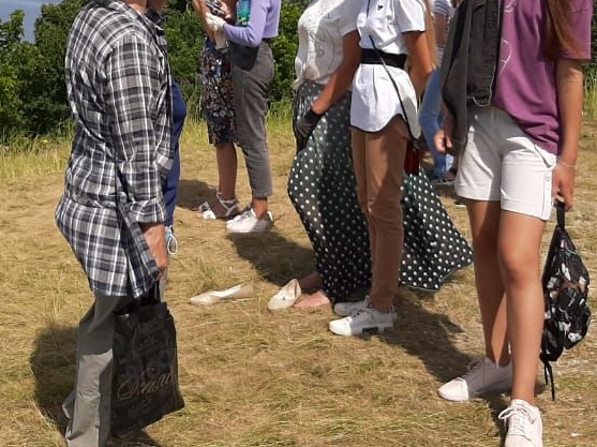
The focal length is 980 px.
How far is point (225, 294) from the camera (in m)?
5.164
